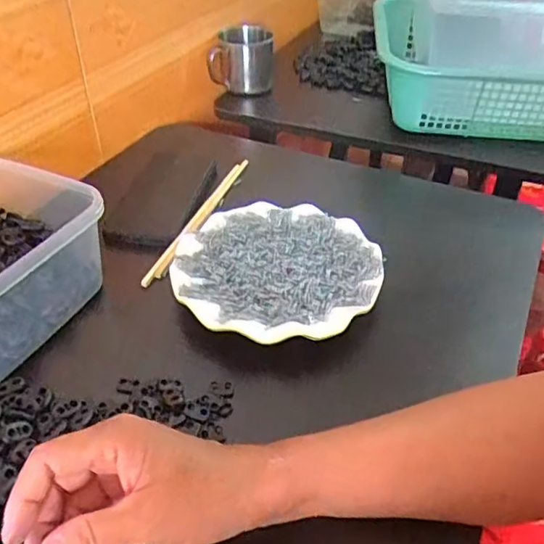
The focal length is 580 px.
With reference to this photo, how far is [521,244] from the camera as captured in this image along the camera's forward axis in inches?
22.87

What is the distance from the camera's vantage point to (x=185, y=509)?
0.29 metres

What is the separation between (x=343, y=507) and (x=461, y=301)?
26.4cm

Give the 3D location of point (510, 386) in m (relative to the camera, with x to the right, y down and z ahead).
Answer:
(0.149, 0.071, 0.359)

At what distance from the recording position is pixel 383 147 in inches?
29.43

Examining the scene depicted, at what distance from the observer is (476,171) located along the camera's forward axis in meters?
0.72

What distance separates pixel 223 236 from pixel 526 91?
1.364 feet

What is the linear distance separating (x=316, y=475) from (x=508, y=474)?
0.11 metres

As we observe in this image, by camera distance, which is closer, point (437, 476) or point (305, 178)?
point (437, 476)

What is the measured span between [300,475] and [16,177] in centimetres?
37.8

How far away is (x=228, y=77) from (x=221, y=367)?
1.823ft

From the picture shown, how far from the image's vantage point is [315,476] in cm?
30.8

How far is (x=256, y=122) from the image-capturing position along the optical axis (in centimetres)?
82.5

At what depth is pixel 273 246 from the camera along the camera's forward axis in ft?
1.78

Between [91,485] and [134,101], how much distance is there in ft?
2.00

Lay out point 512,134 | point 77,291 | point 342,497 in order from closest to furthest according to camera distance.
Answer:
point 342,497 → point 77,291 → point 512,134

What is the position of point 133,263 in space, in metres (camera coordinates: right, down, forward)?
(-0.137, -0.008, 0.572)

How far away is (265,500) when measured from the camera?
0.30 meters

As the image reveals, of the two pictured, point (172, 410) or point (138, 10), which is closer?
point (172, 410)

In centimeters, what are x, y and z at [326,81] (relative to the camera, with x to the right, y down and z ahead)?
(8.5, -29.6, 89.9)

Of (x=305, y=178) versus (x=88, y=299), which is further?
(x=305, y=178)

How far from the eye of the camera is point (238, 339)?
0.45 metres

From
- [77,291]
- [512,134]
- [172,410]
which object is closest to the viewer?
[172,410]
